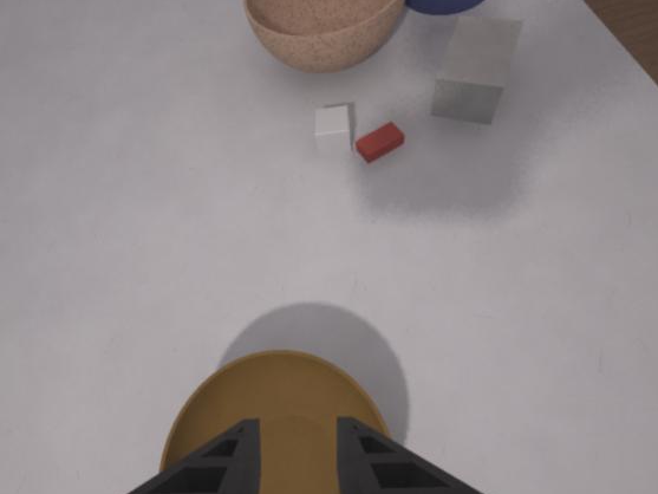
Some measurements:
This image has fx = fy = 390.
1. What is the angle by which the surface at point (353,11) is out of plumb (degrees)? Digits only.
49
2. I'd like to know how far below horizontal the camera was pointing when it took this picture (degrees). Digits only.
62
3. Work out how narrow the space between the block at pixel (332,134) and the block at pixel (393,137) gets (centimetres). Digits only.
0.5
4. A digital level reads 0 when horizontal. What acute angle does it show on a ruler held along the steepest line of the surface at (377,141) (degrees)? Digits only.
1
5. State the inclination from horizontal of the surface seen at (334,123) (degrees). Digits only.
0
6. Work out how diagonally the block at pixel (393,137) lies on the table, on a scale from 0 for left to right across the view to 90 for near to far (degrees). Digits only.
30
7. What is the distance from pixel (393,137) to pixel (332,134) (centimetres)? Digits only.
5.7
